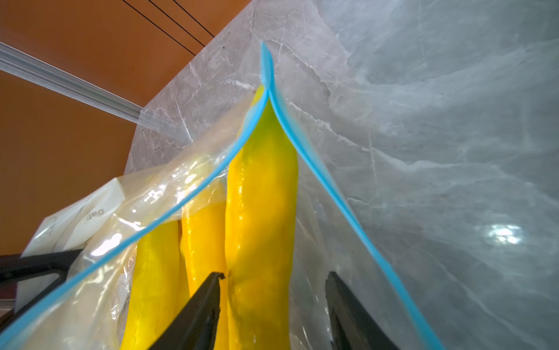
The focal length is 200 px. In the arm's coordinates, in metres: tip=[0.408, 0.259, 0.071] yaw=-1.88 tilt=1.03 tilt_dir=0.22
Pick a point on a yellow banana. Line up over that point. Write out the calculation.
Yellow banana: at (266, 317)
Where the gripper would land: (328, 274)
Gap right in the image ~ -0.005 m
Gap up in the image ~ -0.014 m
Image right, in the arm's axes = (cos(yaw), sin(yaw)) = (cos(-1.88), sin(-1.88)) = (-0.304, -0.953)
Image up, in the arm's axes = (-sin(yaw), cos(yaw)) = (0.953, -0.304)
Move = gap right * image right + gap up * image up = -0.005 * (-0.304, -0.953) + (-0.014) * (0.953, -0.304) = (-0.012, 0.009) m
Target = tip + move = (0.408, 0.259) + (-0.012, 0.009) = (0.396, 0.268) m
Distance to move = sqrt((-0.012)**2 + 0.009**2) = 0.015 m
Already lined up (within 0.02 m)? 0.015 < 0.02, so yes
